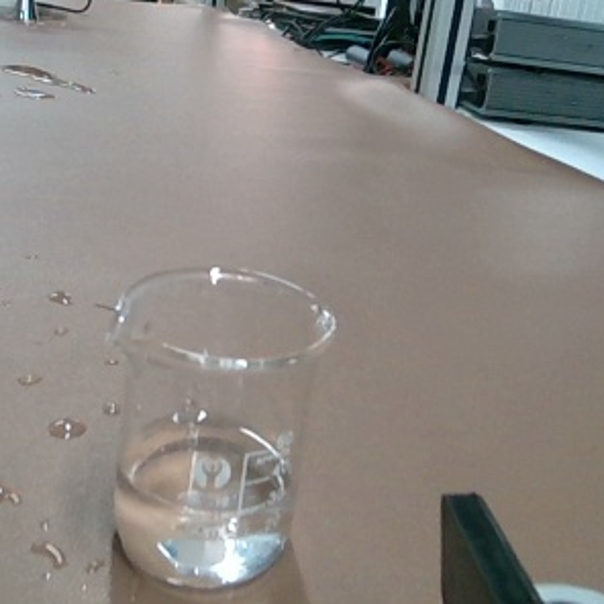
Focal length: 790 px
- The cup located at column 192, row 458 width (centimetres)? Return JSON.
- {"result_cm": 4.3}
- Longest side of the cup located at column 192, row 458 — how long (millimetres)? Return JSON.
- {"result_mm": 76}
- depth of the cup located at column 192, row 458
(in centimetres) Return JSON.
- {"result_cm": 17.6}
